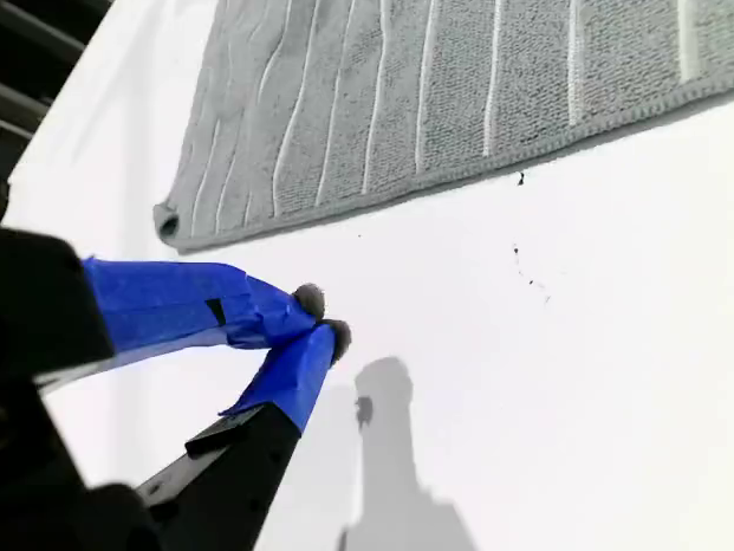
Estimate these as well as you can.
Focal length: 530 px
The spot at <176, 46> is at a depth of 0.329 meters.
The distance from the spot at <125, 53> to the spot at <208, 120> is 0.196 meters.
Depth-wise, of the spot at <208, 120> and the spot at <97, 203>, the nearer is the spot at <208, 120>.
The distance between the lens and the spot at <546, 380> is 0.113 meters.
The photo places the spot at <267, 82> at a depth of 0.231 meters.
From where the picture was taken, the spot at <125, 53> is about 0.407 meters away.
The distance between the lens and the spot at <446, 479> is 0.123 meters.
